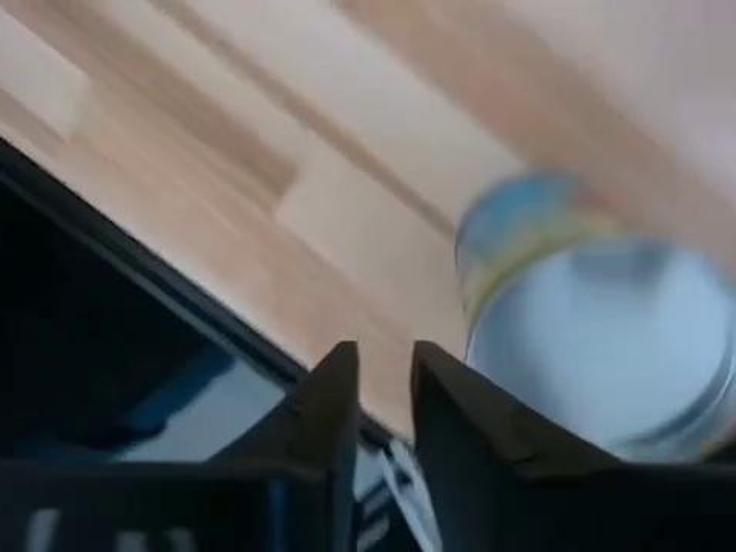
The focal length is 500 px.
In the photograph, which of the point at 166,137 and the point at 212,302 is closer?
the point at 166,137

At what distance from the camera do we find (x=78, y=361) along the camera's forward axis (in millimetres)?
295

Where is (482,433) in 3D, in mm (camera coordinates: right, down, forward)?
(15, 21, 68)

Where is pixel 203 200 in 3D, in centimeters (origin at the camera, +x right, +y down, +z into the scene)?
(-8.1, -3.7, 23.9)

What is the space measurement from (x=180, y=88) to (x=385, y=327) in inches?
5.77

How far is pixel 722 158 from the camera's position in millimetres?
191

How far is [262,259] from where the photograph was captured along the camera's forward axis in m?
0.244

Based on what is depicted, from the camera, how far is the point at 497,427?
6.9 centimetres

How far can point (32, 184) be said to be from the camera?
10.01 inches

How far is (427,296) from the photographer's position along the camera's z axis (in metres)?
0.234

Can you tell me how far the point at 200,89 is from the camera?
22.0cm

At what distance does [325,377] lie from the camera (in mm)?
84

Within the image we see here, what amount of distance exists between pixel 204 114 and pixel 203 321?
0.344 ft

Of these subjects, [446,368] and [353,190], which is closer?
[446,368]

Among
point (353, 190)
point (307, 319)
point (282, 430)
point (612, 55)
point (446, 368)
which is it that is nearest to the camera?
point (282, 430)

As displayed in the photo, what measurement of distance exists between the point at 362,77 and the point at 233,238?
98mm

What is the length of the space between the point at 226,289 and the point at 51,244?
4.23 inches

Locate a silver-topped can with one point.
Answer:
(611,353)
